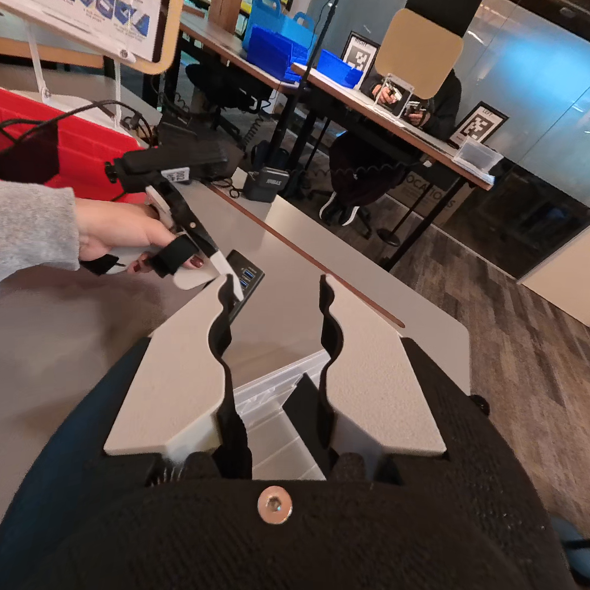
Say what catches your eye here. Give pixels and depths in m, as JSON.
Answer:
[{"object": "red bin", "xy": [80, 142], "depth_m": 0.443}]

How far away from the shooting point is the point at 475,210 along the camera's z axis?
356.7 cm

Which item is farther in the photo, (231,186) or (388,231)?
(388,231)

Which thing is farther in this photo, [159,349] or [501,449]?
[159,349]

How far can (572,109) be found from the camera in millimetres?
2879

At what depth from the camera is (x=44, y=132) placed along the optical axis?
0.403 m

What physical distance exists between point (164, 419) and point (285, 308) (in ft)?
1.409

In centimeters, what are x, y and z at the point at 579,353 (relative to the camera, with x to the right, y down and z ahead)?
(268.3, 56.1, 293.8)

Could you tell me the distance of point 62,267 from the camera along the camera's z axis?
0.259 metres

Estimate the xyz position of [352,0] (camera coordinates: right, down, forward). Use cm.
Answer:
(58.1, -304.1, 316.0)

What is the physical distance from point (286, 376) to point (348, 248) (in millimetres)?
520

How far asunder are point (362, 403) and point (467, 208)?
4187 millimetres

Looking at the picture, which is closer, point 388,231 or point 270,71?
point 270,71

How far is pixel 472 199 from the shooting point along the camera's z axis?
11.611 ft

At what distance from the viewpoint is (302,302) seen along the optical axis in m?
0.527

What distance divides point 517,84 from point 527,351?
2.492 metres

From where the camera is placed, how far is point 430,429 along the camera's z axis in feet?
0.221

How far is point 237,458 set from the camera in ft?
0.962
